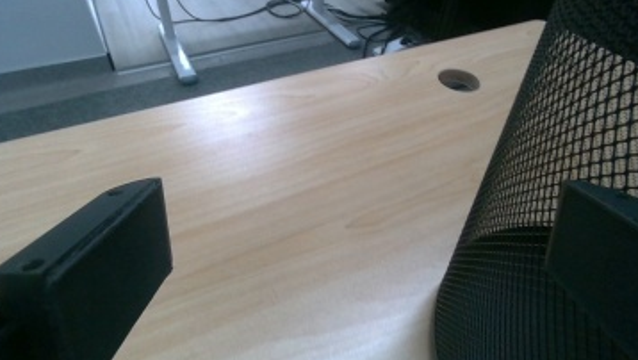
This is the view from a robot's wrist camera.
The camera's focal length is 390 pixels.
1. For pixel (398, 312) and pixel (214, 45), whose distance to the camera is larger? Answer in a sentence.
Measured from the camera, the farther of pixel (398, 312) and pixel (214, 45) is pixel (214, 45).
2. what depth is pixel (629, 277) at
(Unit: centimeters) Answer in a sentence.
The distance from the camera to pixel (629, 277) is 6.7 centimetres.
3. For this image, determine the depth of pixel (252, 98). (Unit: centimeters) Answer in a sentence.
The z-distance from the camera to pixel (252, 98) is 40.8 centimetres.
